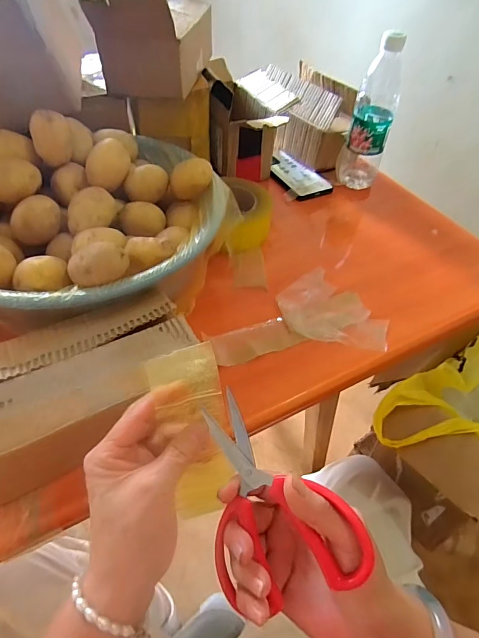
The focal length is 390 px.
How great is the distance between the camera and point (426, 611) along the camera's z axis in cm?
25.6

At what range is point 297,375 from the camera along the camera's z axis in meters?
0.429

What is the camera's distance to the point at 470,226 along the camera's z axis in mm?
1131

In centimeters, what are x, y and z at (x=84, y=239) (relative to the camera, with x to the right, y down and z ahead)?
(-15.4, -8.0, 39.1)

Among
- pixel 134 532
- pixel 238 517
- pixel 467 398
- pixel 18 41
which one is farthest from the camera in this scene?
pixel 467 398

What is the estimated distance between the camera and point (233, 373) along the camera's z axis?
42.7cm

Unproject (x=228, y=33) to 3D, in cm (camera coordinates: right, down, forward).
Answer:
(-4.6, -119.3, 164.3)

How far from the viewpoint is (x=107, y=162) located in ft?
1.454

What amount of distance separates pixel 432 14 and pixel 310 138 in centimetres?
66.5

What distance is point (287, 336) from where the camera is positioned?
0.466m

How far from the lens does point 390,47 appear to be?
1.804 feet

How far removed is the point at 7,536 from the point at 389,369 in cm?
48.9

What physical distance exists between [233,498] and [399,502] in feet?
1.295

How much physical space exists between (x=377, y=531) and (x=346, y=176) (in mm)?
567

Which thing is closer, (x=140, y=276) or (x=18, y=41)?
(x=140, y=276)

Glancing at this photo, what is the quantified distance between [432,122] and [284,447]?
99.9 centimetres

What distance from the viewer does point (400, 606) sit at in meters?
0.247

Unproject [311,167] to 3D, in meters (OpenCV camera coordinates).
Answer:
(0.129, -0.273, 0.708)

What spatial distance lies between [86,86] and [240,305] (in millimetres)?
386

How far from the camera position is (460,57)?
97.9 cm

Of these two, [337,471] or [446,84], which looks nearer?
[337,471]

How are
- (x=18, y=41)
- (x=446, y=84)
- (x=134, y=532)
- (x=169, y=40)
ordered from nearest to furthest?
(x=134, y=532) → (x=18, y=41) → (x=169, y=40) → (x=446, y=84)

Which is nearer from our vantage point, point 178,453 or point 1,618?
point 178,453
